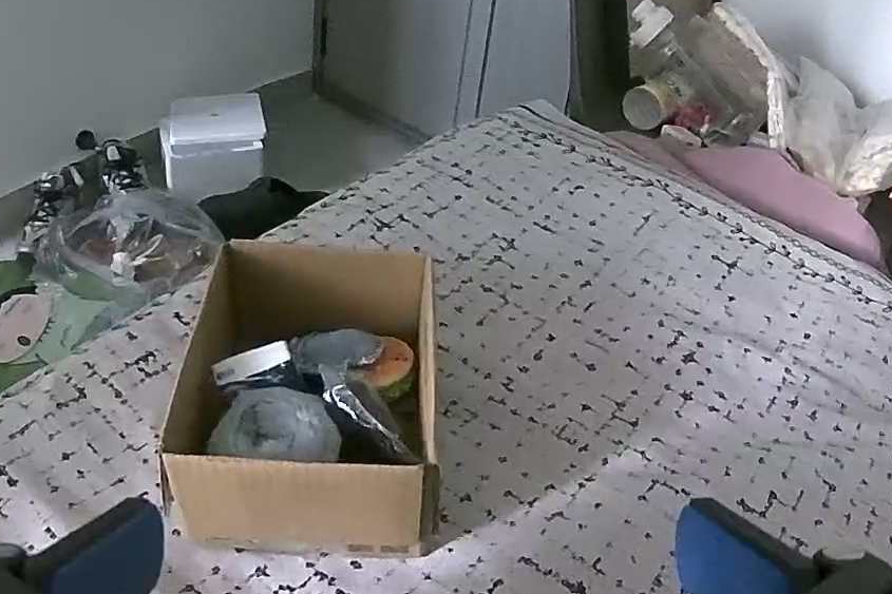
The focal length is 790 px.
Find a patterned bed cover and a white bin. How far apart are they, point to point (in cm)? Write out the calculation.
Patterned bed cover: at (696, 372), depth ≈ 61.5 cm
White bin: at (212, 135), depth ≈ 147.0 cm
Offset in the image plane ≈ 75.0 cm
Depth offset = 147.0 − 61.5 = 85.5 cm
Straight-line distance = √(offset in the image plane² + depth offset²) = √(75.0² + 85.5²) = 113.7 cm
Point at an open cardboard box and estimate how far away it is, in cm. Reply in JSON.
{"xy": [305, 501], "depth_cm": 42.4}
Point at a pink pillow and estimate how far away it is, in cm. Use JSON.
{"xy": [770, 188], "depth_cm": 84.7}
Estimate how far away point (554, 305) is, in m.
0.669
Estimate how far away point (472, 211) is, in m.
0.754
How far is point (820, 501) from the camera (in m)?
0.505
